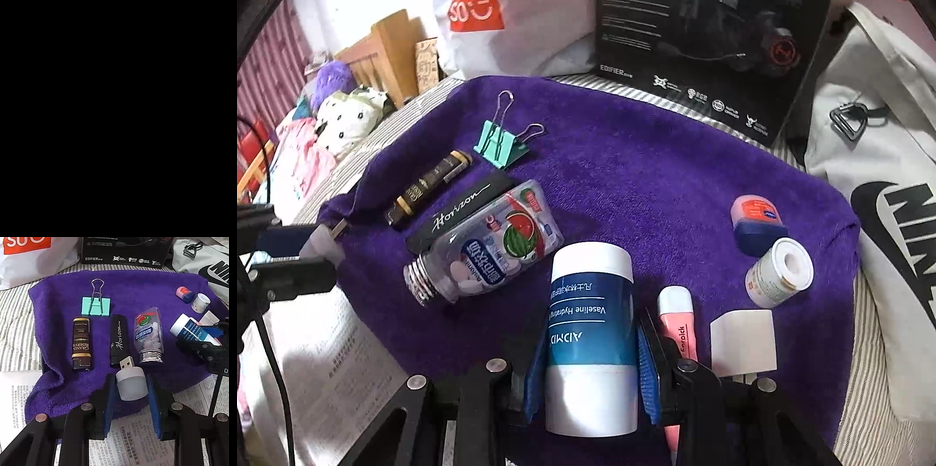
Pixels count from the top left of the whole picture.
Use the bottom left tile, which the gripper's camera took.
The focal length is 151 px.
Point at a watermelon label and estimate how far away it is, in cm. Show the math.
Pixel: (149, 336)
Edges: (134, 337), (162, 335)
Size in pixels = √((162 − 134)² + (337 − 335)²) = 28 px
Real size ≈ 3.6 cm
Distance from the camera = focal length × real size ÷ size in pixels = 151 × 3.6 ÷ 28 = 19.4 cm
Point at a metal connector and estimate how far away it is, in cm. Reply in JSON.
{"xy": [126, 363], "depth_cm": 13.6}
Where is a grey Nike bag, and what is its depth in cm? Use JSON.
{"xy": [219, 255], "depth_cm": 28.9}
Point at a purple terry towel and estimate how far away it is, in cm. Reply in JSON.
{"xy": [145, 292], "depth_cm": 28.0}
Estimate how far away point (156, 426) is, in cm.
7.1
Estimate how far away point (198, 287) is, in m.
0.311
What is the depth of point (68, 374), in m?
0.154
